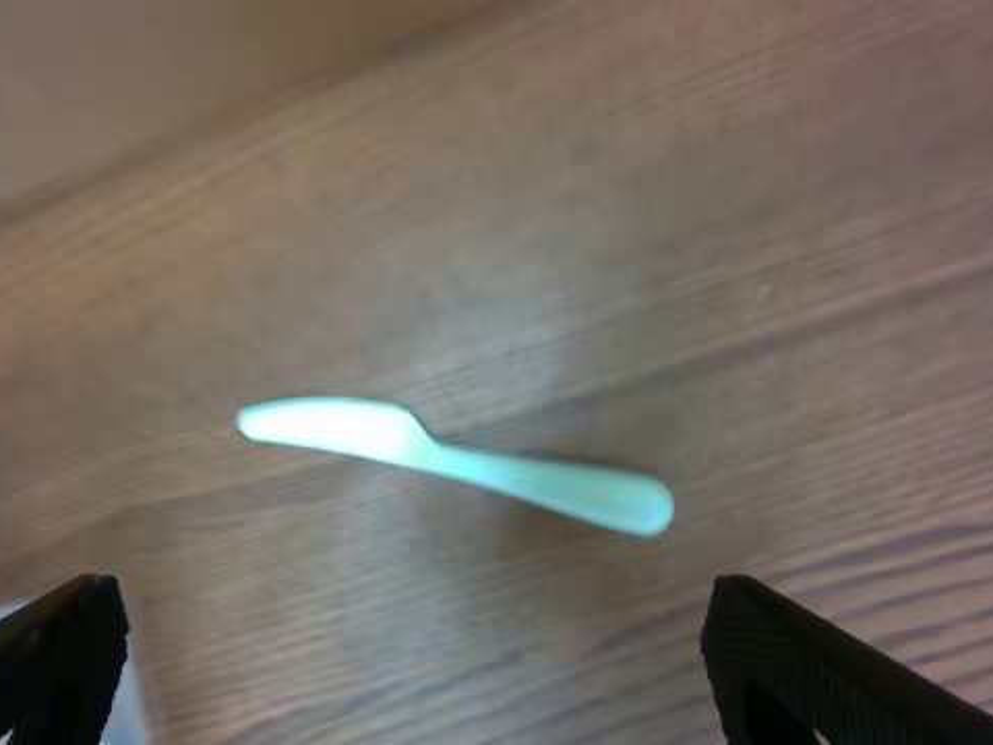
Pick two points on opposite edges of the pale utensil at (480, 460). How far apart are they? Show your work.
Real span ≈ 17.5 cm
Edge pixels: (258, 405), (673, 509)
Span in pixels = √((673 - 258)² + (509 - 405)²) = 428 px
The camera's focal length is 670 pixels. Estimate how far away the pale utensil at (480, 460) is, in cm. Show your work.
Distance = focal length × real span / span in pixels = 670 × 17.5 / 428 = 27.4 cm
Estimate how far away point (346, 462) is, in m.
0.285
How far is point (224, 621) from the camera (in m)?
0.287
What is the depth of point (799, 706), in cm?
7.3
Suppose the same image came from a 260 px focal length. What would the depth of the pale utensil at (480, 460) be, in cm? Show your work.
Distance = focal length × real span / span in pixels = 260 × 17.5 / 428 = 10.6 cm
